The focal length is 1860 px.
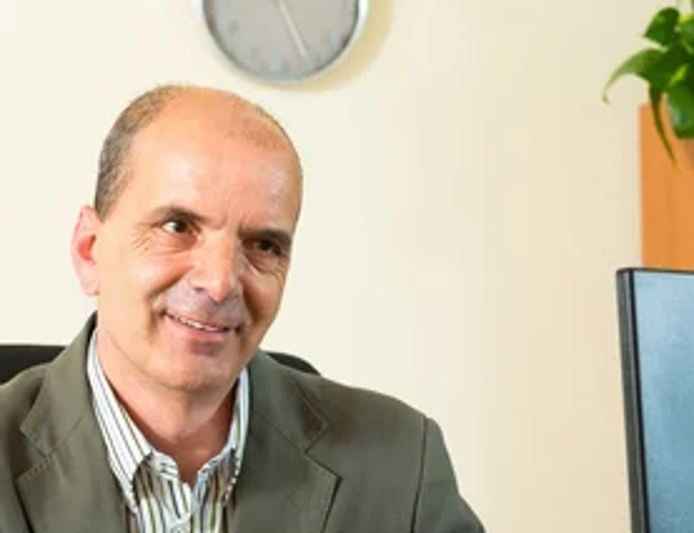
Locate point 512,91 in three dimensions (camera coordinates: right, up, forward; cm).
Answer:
(35, 37, 394)

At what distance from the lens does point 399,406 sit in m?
2.12

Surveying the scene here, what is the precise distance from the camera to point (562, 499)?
3890mm

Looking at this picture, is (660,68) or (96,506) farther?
(660,68)

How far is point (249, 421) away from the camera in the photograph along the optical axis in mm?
2032

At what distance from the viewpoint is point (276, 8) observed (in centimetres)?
375

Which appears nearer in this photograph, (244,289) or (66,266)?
(244,289)

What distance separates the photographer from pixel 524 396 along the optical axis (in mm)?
3879

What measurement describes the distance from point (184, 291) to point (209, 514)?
0.24 m

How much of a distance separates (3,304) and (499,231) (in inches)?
41.2

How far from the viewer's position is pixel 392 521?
2.00 meters

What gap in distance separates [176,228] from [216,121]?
0.13 meters

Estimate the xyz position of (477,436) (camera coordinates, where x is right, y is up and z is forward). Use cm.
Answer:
(27, -35, 382)

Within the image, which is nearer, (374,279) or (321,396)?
(321,396)

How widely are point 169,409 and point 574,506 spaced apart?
6.75 feet

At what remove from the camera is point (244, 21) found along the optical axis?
373 cm

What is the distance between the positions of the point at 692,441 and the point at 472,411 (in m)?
2.48

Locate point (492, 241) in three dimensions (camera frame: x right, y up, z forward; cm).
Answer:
(30, 5, 389)

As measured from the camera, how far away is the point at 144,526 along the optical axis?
6.28ft

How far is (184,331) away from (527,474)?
1.99 metres

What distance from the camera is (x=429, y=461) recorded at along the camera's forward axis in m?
2.06
